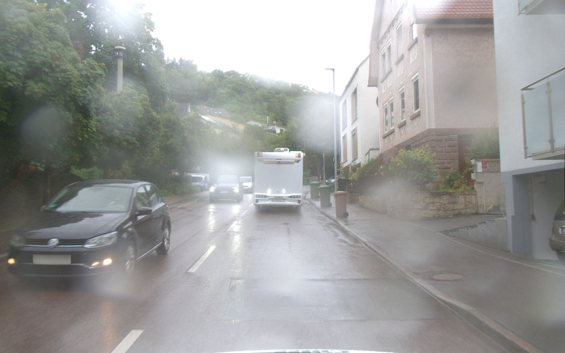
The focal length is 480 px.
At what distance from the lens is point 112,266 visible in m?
7.09

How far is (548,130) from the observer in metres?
8.58

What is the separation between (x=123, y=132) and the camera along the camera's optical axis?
20692 millimetres

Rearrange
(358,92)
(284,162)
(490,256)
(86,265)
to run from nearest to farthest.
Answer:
(86,265) → (490,256) → (284,162) → (358,92)

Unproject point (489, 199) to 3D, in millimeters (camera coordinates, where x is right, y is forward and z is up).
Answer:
(6483, 15247, -790)

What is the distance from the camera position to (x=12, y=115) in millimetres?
9935

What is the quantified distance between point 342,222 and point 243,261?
7.20 metres

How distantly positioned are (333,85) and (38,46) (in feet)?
75.2

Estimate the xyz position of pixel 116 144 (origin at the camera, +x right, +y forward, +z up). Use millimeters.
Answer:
(-7070, 19689, 1155)

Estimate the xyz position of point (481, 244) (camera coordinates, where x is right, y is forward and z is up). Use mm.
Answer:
(4494, 10979, -1559)

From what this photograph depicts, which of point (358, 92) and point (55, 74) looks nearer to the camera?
point (55, 74)

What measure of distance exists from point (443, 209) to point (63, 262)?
1171cm

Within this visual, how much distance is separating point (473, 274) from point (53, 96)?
885 cm

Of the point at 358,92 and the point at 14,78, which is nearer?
the point at 14,78

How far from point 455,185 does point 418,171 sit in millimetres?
1427

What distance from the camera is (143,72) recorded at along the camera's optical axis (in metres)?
38.7

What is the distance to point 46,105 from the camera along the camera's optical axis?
10154 mm

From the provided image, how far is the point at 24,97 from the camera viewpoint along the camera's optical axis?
987 cm

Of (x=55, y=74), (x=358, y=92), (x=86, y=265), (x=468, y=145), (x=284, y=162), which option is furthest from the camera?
(x=358, y=92)

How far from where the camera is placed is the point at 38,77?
10.0 meters

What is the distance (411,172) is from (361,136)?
19653mm

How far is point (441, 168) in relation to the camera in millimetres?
18423

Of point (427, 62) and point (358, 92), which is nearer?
point (427, 62)
